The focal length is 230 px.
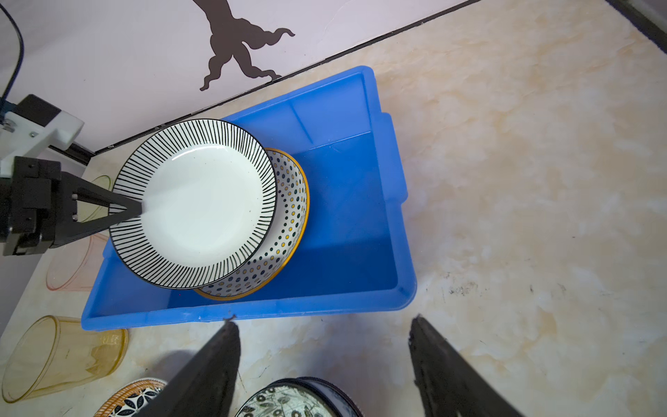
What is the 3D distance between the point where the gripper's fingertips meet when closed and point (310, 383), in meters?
0.106

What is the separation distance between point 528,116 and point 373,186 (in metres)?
0.195

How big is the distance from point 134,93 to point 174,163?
38.1 cm

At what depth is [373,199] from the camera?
300mm

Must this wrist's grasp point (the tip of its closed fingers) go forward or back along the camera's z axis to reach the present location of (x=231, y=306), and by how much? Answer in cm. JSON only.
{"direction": "forward", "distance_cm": 10.7}

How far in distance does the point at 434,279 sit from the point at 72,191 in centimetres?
38.9

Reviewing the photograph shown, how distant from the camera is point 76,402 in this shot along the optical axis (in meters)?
0.338

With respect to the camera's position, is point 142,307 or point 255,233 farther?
point 142,307

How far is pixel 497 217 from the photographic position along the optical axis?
0.802 feet

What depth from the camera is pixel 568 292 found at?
202 millimetres

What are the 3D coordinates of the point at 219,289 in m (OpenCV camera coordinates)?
(-0.127, 0.105, 0.285)

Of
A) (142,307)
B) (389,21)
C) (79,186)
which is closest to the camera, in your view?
(79,186)

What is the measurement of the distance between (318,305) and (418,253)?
0.136 metres

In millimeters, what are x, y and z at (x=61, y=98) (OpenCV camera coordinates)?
(-630, -222, 560)

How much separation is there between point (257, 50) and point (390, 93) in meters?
0.303

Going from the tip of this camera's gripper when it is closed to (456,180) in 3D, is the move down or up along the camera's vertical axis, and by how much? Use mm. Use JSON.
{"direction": "up", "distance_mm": 70}

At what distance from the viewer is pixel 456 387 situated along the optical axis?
64 mm

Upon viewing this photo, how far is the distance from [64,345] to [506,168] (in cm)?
55.5

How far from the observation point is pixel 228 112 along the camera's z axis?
1.698 feet

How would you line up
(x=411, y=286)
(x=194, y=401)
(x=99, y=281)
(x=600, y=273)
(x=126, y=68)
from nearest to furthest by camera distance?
(x=194, y=401)
(x=411, y=286)
(x=600, y=273)
(x=99, y=281)
(x=126, y=68)

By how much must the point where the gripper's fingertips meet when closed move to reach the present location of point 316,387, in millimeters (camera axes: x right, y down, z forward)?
(-4, 75, 70)

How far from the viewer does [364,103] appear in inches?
11.93

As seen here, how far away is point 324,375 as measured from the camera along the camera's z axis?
0.241 meters

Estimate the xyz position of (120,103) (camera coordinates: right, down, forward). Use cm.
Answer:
(-49.7, -21.7, 57.2)

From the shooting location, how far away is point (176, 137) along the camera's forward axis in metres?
0.324

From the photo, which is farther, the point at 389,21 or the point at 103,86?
the point at 103,86

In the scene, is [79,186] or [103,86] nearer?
[79,186]
